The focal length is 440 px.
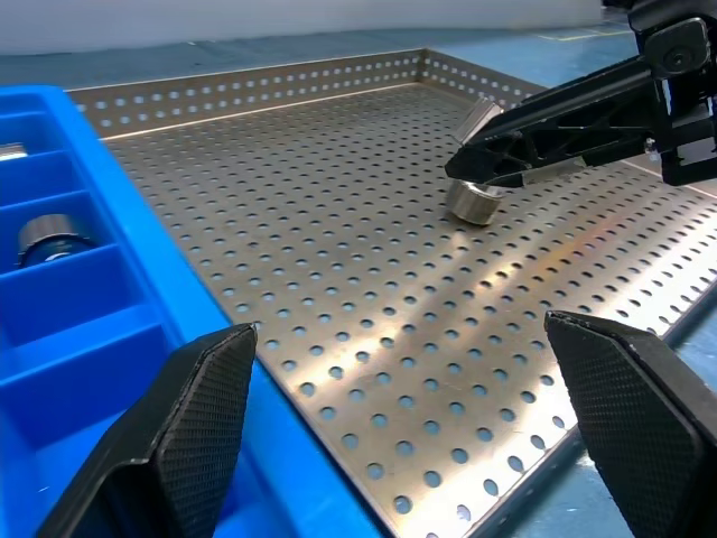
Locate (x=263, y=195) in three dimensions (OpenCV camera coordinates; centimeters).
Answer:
(-6.9, -5.5, 32.3)

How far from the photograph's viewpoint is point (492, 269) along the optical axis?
0.27m

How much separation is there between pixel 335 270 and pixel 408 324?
5.7cm

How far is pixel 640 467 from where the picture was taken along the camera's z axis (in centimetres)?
7.0

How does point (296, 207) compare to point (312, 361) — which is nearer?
point (312, 361)

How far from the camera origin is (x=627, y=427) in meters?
0.07

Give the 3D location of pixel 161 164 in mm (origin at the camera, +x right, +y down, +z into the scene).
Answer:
(-158, -86, 354)

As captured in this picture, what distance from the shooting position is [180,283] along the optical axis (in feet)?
0.50

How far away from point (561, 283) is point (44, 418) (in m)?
0.26

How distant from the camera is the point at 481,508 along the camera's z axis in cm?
15.4

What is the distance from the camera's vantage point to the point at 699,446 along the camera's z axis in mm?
60

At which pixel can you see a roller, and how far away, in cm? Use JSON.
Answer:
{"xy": [50, 238], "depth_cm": 19.8}

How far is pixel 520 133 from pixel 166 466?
0.18 m

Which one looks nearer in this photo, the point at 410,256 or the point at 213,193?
the point at 410,256

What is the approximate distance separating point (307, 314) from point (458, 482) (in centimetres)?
10.7

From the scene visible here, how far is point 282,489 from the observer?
0.10m

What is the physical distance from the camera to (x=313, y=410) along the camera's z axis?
18.2 centimetres

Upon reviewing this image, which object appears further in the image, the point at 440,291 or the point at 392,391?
the point at 440,291
